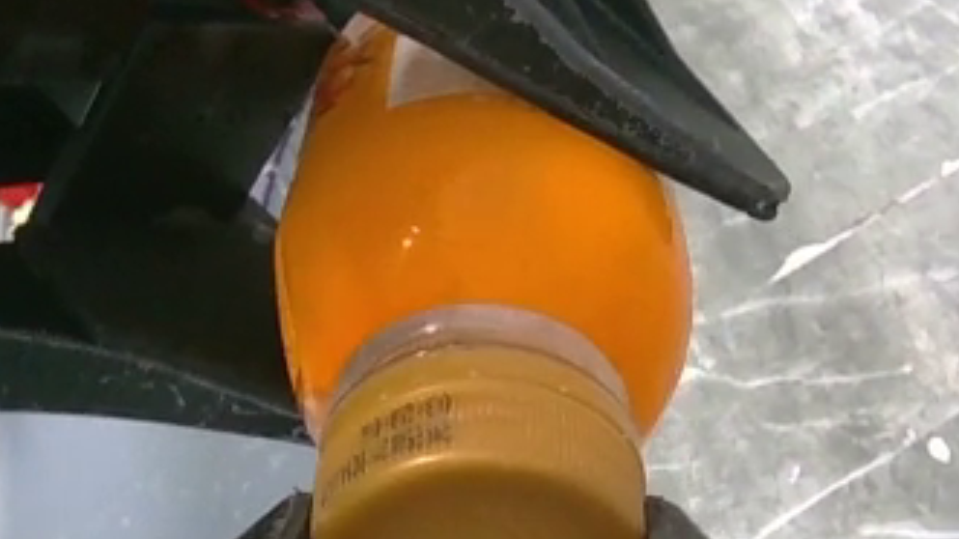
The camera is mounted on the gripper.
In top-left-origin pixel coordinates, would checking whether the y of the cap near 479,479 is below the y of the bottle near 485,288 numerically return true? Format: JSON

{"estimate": "no"}

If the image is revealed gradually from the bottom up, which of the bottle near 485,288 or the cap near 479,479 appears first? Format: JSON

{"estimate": "the cap"}

